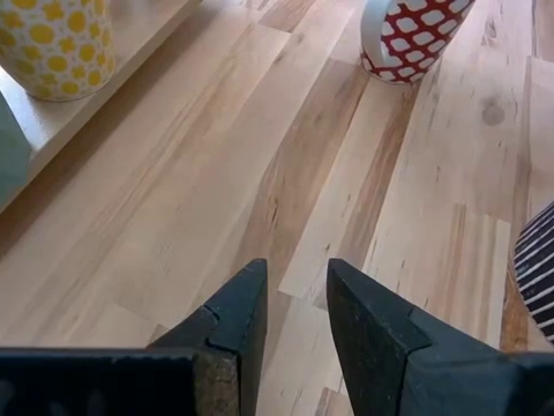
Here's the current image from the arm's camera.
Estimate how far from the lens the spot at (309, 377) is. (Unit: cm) 20.6 centimetres
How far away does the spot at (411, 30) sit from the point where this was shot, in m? 0.289 metres
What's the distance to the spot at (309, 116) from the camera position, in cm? 31.3 centimetres
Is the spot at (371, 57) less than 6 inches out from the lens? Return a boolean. false
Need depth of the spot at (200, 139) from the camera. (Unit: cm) 29.2 centimetres
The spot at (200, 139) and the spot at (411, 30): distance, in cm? 18.3 centimetres
